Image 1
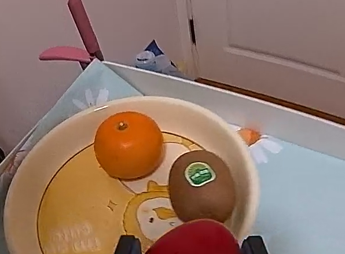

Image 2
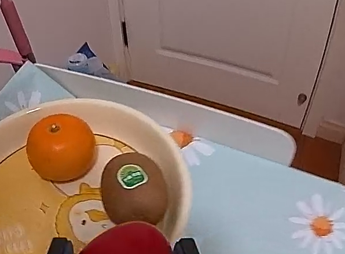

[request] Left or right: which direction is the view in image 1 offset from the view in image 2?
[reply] Left
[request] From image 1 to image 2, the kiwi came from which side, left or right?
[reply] Right
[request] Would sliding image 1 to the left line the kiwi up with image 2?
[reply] Yes
